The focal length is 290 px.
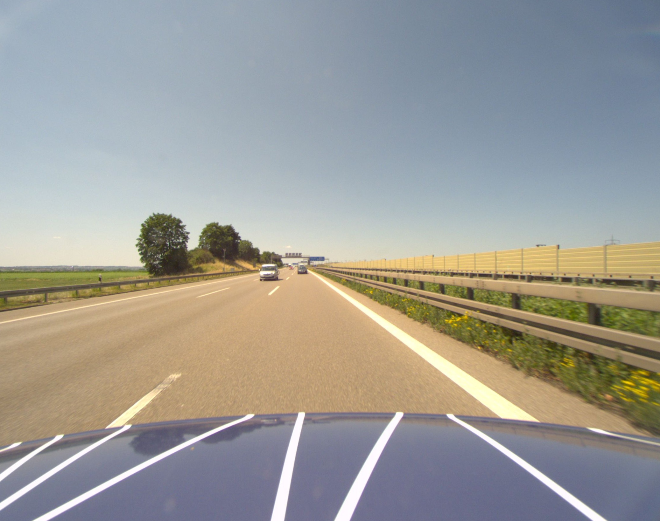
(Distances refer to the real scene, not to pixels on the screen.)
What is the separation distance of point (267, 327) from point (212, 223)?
73.8 metres

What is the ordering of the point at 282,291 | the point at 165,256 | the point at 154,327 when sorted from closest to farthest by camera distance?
1. the point at 154,327
2. the point at 282,291
3. the point at 165,256

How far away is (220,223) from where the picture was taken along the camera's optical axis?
253 ft

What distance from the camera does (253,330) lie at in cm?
744

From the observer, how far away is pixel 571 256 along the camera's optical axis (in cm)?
3296

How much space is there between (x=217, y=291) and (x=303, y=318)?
12.6 m

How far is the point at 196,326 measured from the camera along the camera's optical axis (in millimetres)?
7918

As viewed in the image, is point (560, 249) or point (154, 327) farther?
point (560, 249)

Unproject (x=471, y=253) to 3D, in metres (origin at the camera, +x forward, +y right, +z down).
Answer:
(50.85, 22.93, -1.02)

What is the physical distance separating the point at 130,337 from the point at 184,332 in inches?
49.1

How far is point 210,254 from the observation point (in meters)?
67.3

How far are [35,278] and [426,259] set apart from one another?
8286 cm

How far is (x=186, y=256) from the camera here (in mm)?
55731

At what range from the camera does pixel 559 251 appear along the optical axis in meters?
34.4

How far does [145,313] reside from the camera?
1013 centimetres

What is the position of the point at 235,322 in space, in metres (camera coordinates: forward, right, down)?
(8.39, -2.90, 1.88)

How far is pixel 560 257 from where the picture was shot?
34.3 m

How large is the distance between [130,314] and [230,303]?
13.1ft

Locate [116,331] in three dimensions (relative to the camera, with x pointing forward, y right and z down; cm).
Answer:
(734, -590, 195)

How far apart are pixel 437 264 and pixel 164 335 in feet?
203

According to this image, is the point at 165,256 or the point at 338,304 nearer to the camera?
the point at 338,304

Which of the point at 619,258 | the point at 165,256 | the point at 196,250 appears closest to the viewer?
the point at 619,258

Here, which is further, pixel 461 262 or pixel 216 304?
pixel 461 262
